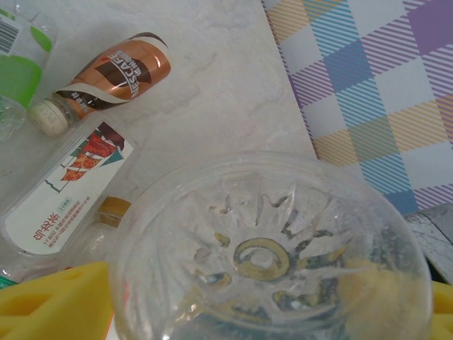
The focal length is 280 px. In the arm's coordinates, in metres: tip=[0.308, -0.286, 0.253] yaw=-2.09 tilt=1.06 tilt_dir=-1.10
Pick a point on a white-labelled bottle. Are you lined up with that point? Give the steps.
White-labelled bottle: at (67, 195)
Where the gripper would land if it went straight down: (44, 277)
Gap right in the image ≈ -0.011 m (measured parallel to the ground, though from here the point appears right of the landing spot)
Gap up in the image ≈ 0.062 m
Image right, in the arm's axes = (cos(yaw), sin(yaw)) = (cos(-2.09), sin(-2.09)) = (-0.496, -0.868)
Image up, in the arm's axes = (-sin(yaw), cos(yaw)) = (0.868, -0.496)
Move = gap right · image right + gap up · image up = -0.011 · (-0.496, -0.868) + 0.062 · (0.868, -0.496) = (0.059, -0.021) m
Target = tip + move = (0.308, -0.286) + (0.059, -0.021) = (0.367, -0.307) m
Distance to move = √(0.059² + (-0.021)²) = 0.063 m
Lined up (within 0.02 m)? 0.063 ≥ 0.02, so no
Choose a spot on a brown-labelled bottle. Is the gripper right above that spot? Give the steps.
Brown-labelled bottle: at (117, 71)
Where the gripper would land if it went straight down: (44, 277)
Gap right in the image ≈ 0.013 m
Gap up in the image ≈ 0.200 m
Image right, in the arm's axes = (cos(yaw), sin(yaw)) = (cos(-2.09), sin(-2.09)) = (-0.496, -0.868)
Image up, in the arm's axes = (-sin(yaw), cos(yaw)) = (0.868, -0.496)
Move = gap right · image right + gap up · image up = 0.013 · (-0.496, -0.868) + 0.200 · (0.868, -0.496) = (0.167, -0.110) m
Target = tip + move = (0.308, -0.286) + (0.167, -0.110) = (0.475, -0.396) m
Distance to move = √(0.167² + (-0.110)²) = 0.200 m
Lined up (within 0.02 m)? 0.200 ≥ 0.02, so no
